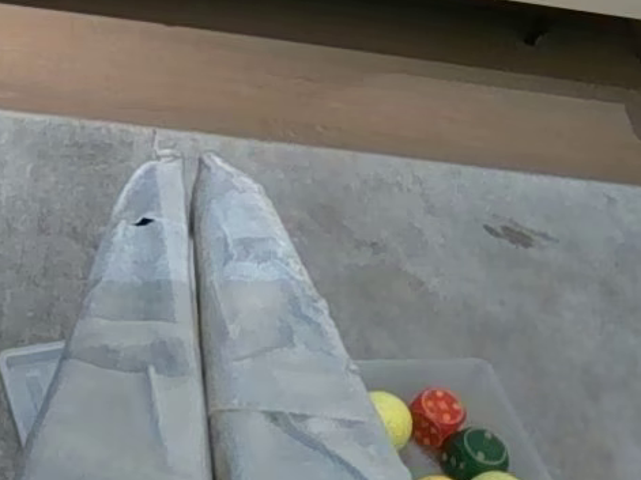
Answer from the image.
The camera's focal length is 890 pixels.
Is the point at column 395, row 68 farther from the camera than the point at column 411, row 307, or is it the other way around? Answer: The point at column 395, row 68.
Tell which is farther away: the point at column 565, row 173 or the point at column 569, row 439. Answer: The point at column 565, row 173.
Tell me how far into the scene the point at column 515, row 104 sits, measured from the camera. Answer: 1.7 m.
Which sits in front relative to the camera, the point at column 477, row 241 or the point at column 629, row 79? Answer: The point at column 477, row 241.
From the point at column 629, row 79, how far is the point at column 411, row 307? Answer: 0.9 m.
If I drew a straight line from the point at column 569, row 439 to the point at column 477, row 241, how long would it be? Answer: 0.3 m.
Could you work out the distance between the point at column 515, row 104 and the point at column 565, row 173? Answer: 0.2 m.
